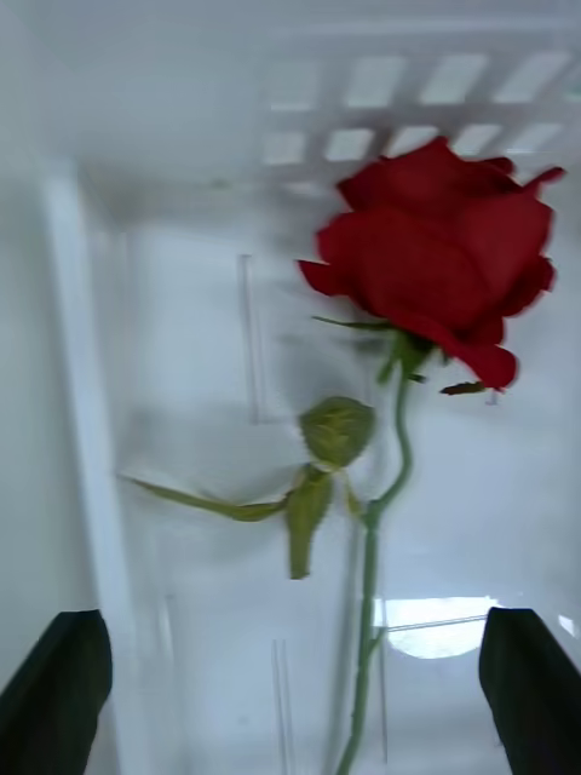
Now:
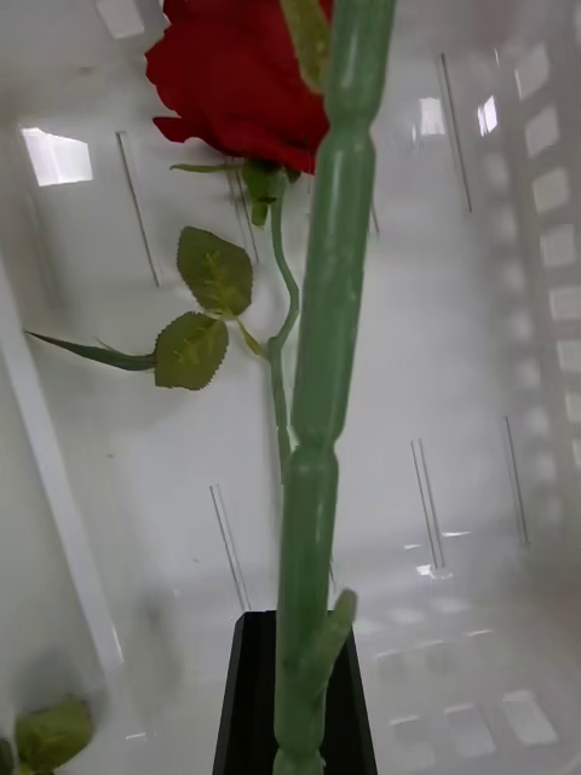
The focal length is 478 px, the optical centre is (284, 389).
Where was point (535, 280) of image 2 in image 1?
out of view
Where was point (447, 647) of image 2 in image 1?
out of view
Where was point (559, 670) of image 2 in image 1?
out of view
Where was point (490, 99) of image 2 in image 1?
out of view
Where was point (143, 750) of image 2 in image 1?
out of view
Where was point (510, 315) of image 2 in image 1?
out of view
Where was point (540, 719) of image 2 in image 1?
out of view
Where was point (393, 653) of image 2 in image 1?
out of view
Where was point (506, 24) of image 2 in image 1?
out of view
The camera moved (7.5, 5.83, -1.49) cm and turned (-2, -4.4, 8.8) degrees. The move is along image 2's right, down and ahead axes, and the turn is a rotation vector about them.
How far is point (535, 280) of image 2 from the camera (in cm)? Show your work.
Match in image 1: out of view, so can't triangulate
Estimated depth ≈ 22.9 cm
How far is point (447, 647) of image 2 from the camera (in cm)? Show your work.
Match in image 1: out of view, so can't triangulate
Estimated depth ≈ 24.2 cm
